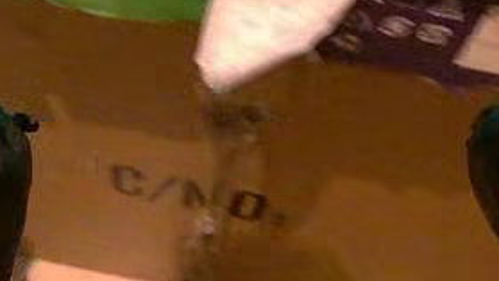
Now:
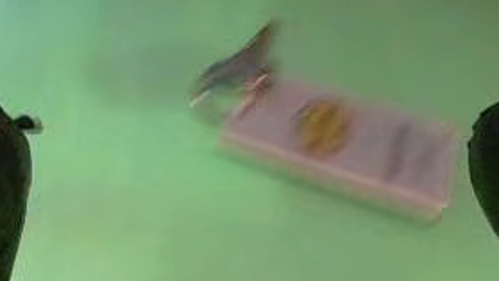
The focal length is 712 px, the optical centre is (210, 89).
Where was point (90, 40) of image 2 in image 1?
out of view
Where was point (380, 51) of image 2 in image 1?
out of view
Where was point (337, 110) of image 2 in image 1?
out of view
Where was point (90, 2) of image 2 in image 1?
out of view
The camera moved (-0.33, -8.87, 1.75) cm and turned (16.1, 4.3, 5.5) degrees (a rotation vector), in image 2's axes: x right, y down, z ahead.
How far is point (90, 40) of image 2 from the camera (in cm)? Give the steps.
In image 1: out of view, so can't triangulate
Depth by eye ≈ 30.9 cm
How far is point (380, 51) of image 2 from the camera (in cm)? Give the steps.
In image 1: out of view, so can't triangulate
Depth by eye ≈ 31.7 cm
